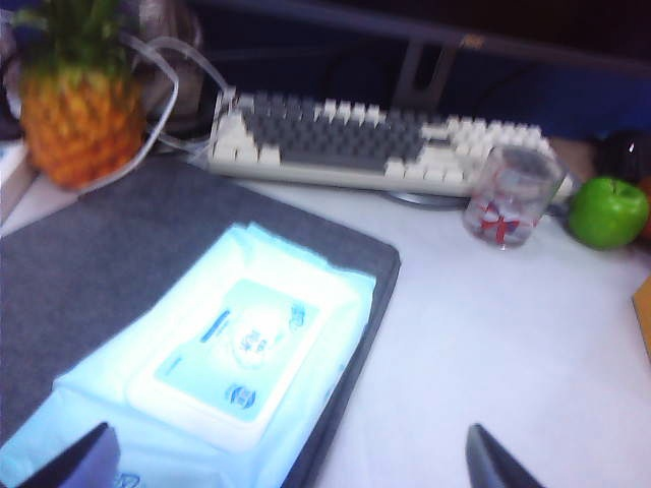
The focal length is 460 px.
jaw tips to the pale blue wipes packet forward along the gripper's axis (inches) = 4.7
required lateral move for the pale blue wipes packet = left
